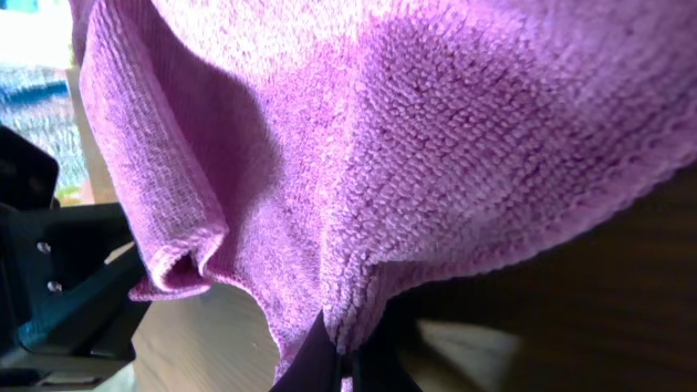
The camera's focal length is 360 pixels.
Q: So how far is the spot at (125,32) from the spot at (268,124)? Answer in m. Round it.
A: 0.06 m.
Q: Between the spot at (44,248) and the spot at (314,194), which is further from where the shot was taken?
A: The spot at (44,248).
Q: Let me know the depth of the spot at (125,32). Answer in m. Round it.
A: 0.12 m.
